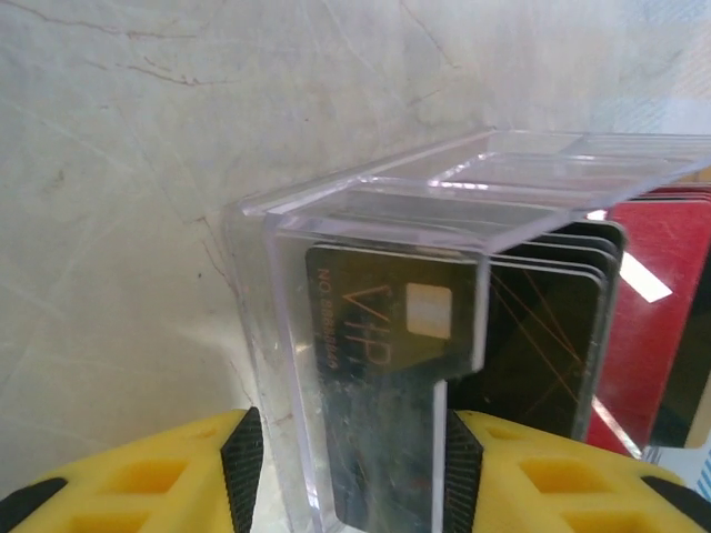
Query: Give me the direct distance from point (642, 386) to point (309, 355). Answer in centimetres. Leave out the unit.
Result: 8.3
Query: How much distance lies between point (91, 96) and point (68, 71), point to point in centimetres? Leave out the unit.
Result: 0.4
Query: Need depth of point (309, 355) from the camera. Answer in centimetres. Leave out the unit.
Result: 9.9
Query: the depth at point (321, 257) in centimetres? Leave out the unit.
Result: 8.7
Query: How far is point (642, 386) beyond point (91, 96) as seen from the camera in centimetres? Leave out the unit.
Result: 4.3
Query: what is distance between point (489, 151) and point (252, 161)
Answer in centimetres. Leave out the unit.
Result: 8.5
